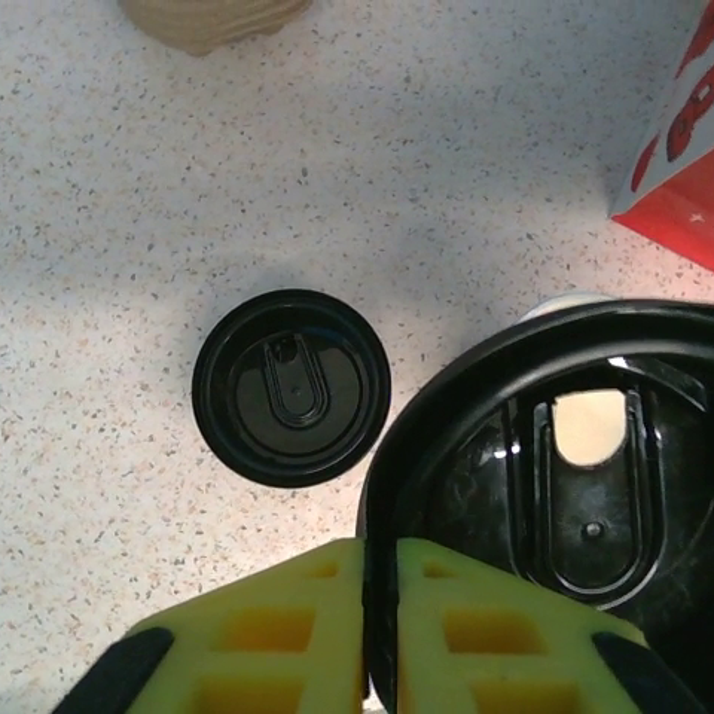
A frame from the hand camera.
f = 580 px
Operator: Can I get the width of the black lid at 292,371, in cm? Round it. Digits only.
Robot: 9
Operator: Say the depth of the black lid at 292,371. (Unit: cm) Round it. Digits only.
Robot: 28
